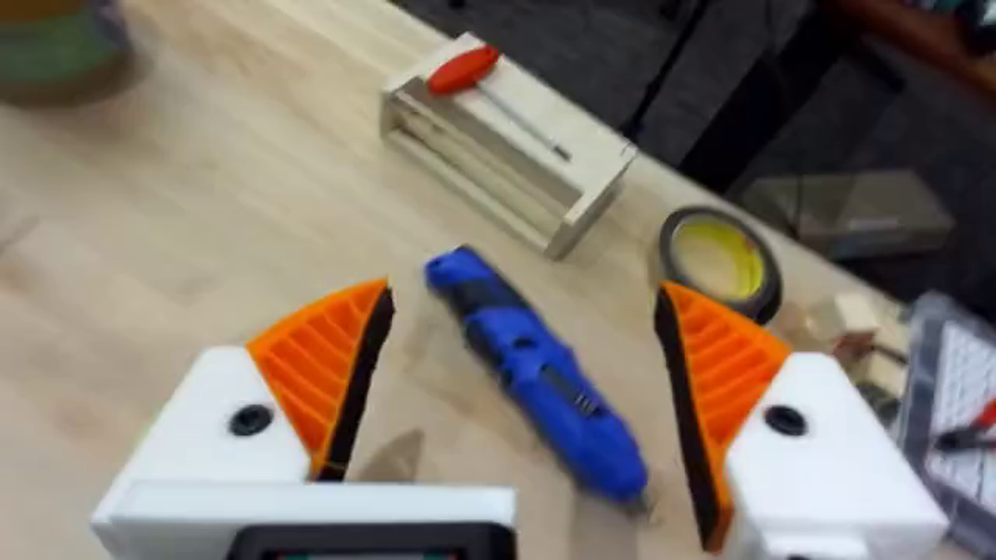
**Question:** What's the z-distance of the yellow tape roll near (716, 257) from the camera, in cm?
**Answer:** It's roughly 50.0 centimeters from the lens.

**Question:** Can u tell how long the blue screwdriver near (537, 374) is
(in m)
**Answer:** Estimated 0.217 meters.

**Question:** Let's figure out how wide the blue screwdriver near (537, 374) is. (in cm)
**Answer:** Around 5.0 centimeters, I'd say.

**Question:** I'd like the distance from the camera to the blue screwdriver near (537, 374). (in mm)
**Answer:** It's roughly 365 millimeters from the lens.

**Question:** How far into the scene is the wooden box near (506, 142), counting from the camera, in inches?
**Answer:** Somewhere near 17.5 inches.

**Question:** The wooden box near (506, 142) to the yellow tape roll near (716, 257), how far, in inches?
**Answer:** 8.3 inches or so.

